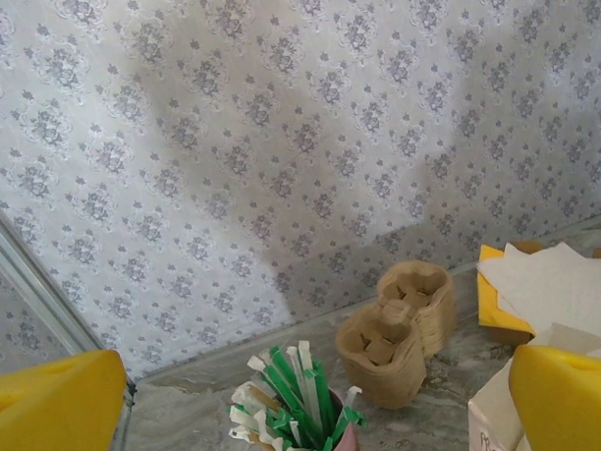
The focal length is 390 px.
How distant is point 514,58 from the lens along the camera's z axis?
0.635 meters

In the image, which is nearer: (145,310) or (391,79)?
(391,79)

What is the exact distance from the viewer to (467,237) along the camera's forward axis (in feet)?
2.611

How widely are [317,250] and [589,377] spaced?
664 mm

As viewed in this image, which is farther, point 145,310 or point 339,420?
point 145,310

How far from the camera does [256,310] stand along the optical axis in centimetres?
77.1

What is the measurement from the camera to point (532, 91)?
2.202ft

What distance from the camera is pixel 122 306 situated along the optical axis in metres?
0.703

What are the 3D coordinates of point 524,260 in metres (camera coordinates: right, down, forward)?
(0.414, 0.065, 0.697)

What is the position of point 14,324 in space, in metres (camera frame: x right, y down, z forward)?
(-0.423, 0.147, 0.573)

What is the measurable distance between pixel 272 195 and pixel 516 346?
46.9 centimetres

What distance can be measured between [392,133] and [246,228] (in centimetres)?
30.1

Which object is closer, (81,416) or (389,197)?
(81,416)

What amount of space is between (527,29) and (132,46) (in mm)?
613

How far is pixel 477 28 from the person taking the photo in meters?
0.599

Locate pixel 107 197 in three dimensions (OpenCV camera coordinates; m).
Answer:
(-0.301, -0.044, 0.605)

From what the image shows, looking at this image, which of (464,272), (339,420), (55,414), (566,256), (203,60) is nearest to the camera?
(55,414)

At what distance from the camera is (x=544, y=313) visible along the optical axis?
0.592 metres

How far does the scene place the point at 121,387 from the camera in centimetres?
9.6

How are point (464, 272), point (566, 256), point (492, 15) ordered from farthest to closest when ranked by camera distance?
point (464, 272), point (566, 256), point (492, 15)

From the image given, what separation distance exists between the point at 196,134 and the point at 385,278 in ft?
1.225

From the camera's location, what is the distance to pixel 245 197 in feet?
2.146

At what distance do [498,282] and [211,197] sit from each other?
0.506 meters
